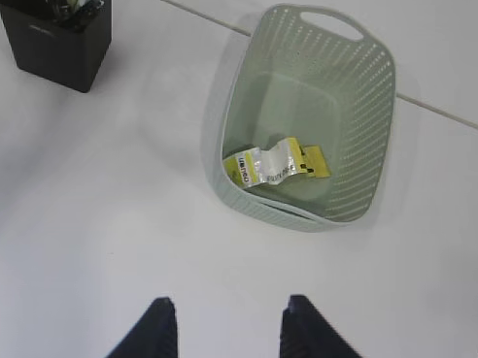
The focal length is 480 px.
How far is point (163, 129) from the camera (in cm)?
50.2
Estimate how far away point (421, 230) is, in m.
0.54
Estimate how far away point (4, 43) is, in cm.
49.1
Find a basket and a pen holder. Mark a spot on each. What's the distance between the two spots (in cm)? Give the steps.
Basket: at (311, 83), depth ≈ 55.1 cm
Pen holder: at (67, 56), depth ≈ 43.6 cm
Gap across the image ≈ 24.1 cm
Depth gap = 55.1 − 43.6 = 11.5 cm
Straight-line distance = √(gap across the image² + depth gap²) = √(24.1² + 11.5²) = 26.7 cm
